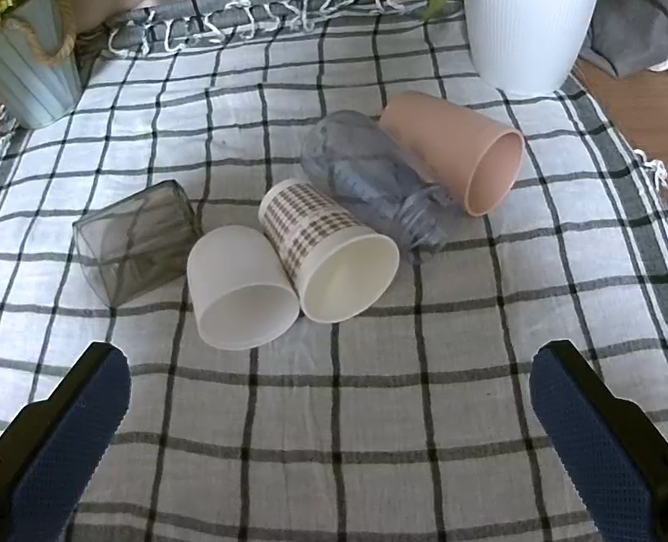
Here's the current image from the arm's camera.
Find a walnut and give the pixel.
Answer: No walnut in view.
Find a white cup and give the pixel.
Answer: (238, 292)
